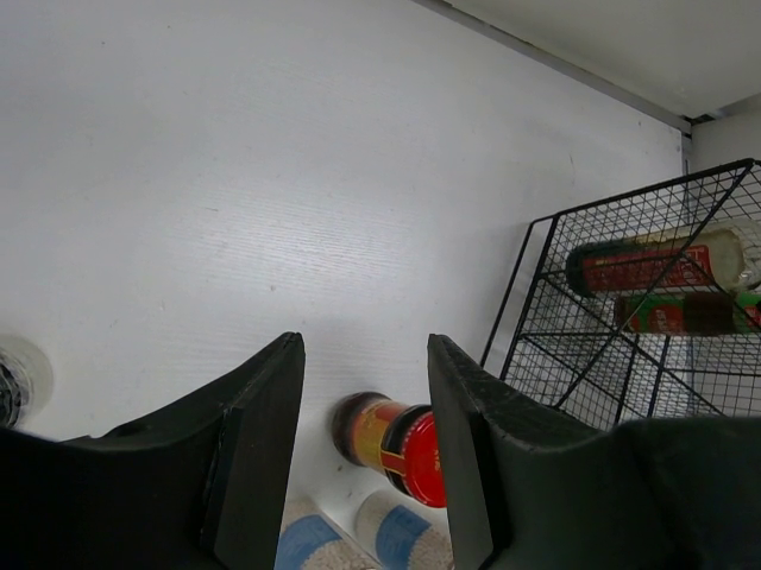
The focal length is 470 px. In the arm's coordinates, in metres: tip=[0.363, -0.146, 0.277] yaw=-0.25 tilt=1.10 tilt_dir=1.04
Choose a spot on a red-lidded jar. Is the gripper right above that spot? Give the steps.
Red-lidded jar: at (387, 436)
Where the gripper would land: (220, 351)
Error right in the picture ≈ 0.098 m
Error up in the picture ≈ -0.061 m
Picture right, in the arm's axes = (cos(yaw), sin(yaw)) = (cos(-0.25), sin(-0.25)) = (0.969, -0.247)
Picture up, in the arm's axes = (-sin(yaw), cos(yaw)) = (0.247, 0.969)
Move = error right × picture right + error up × picture up = 0.098 × (0.969, -0.247) + (-0.061) × (0.247, 0.969) = (0.080, -0.083) m
Target = tip + move = (0.363, -0.146) + (0.080, -0.083) = (0.443, -0.229) m
Distance to move = √(0.080² + (-0.083)²) = 0.115 m
Lined up (within 0.02 m)? 0.115 ≥ 0.02, so no
